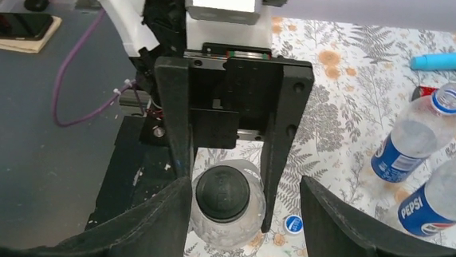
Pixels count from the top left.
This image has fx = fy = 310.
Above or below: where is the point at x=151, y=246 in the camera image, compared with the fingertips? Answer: below
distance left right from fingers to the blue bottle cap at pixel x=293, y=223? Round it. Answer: 7 cm right
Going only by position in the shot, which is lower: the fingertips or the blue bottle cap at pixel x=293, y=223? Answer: the blue bottle cap at pixel x=293, y=223
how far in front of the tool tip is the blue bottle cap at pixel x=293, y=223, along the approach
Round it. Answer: 13 cm
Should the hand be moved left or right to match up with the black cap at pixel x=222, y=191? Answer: left
